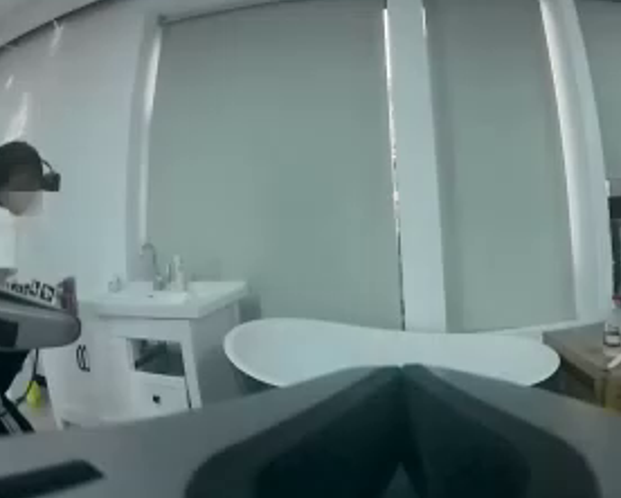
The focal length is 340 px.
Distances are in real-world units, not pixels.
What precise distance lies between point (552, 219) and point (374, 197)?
102.1cm

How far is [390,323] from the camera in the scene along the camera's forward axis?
5.878ft

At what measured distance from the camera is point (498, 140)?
1610 mm

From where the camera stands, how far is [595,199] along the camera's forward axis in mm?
1336

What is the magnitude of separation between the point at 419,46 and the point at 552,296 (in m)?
1.605

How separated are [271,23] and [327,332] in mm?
1823

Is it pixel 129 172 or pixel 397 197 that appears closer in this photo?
pixel 397 197

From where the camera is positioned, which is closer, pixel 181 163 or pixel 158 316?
pixel 158 316

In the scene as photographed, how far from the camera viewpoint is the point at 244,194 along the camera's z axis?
1.959 metres

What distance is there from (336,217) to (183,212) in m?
0.935

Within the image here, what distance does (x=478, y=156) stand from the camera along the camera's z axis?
5.398 ft

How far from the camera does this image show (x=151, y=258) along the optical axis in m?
1.860

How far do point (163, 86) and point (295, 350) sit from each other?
181.7 cm

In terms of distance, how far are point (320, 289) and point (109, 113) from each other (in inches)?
66.55

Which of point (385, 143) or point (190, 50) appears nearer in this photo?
point (385, 143)

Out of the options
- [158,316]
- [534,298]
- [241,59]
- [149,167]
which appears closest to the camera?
[158,316]

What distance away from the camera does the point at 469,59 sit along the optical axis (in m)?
1.609

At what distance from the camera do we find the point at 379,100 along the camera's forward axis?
1735mm

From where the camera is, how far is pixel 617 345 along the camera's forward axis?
900mm

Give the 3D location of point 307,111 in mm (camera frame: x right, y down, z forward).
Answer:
(-40, -769, 1840)

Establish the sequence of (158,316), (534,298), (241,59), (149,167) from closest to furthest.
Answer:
(158,316) → (534,298) → (241,59) → (149,167)

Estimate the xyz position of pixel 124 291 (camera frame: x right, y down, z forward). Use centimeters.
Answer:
(-101.2, 24.5, 184.2)

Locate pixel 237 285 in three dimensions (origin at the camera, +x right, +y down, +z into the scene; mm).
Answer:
(-381, 189, 1818)
